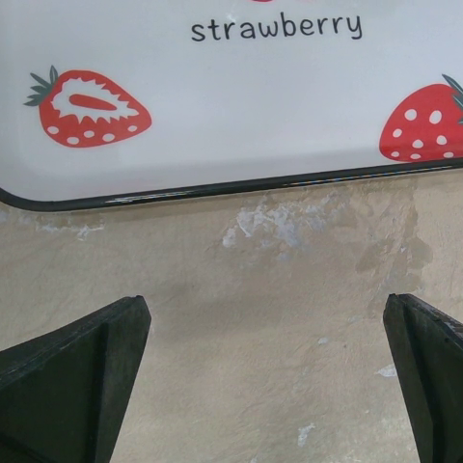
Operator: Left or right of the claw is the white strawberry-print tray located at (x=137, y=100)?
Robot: Left
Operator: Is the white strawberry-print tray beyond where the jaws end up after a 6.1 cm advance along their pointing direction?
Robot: Yes
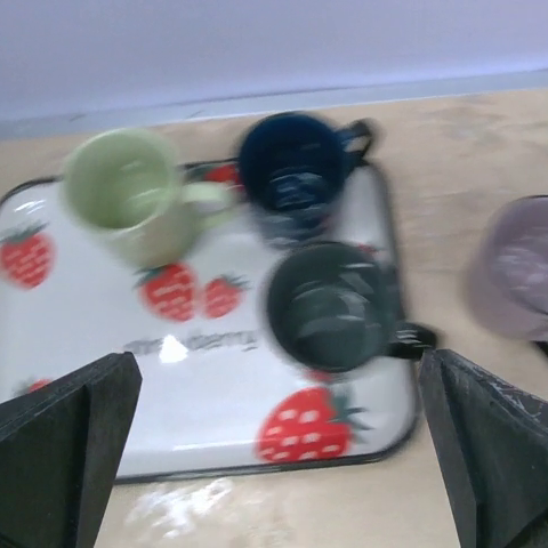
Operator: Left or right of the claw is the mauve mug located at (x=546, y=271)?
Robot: Right
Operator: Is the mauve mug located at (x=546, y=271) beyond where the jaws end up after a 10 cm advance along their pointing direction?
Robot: Yes
